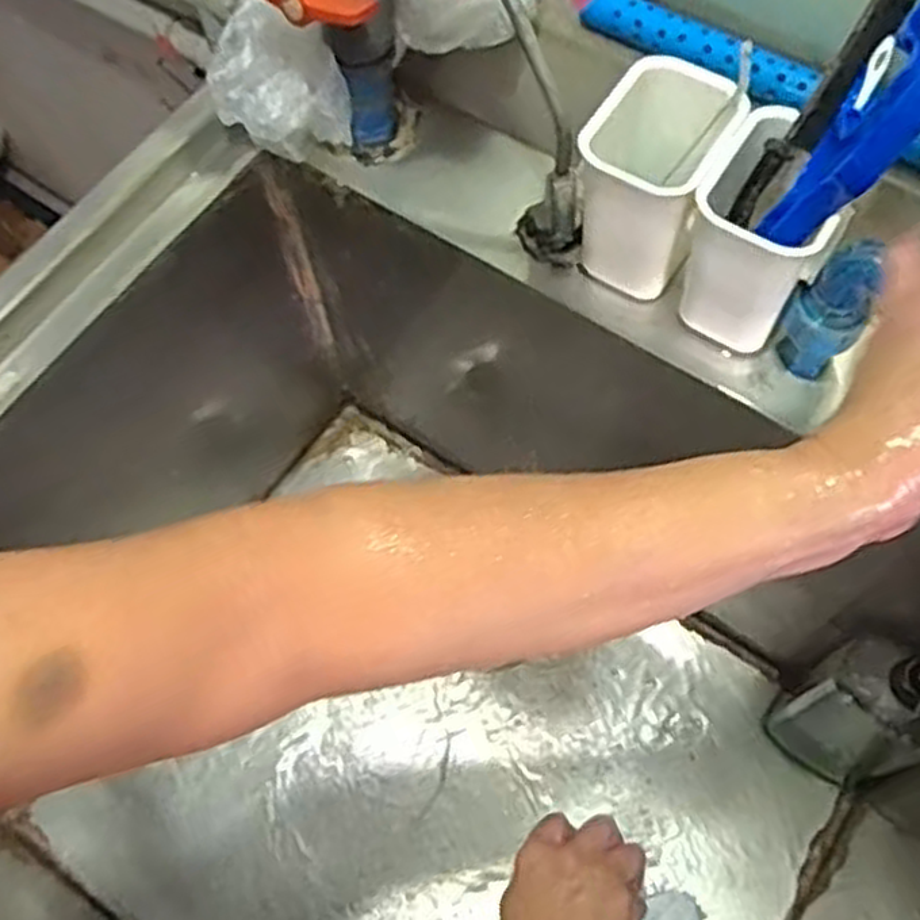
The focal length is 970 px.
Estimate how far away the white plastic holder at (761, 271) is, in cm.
55.6
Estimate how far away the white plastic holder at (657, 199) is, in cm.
57.3
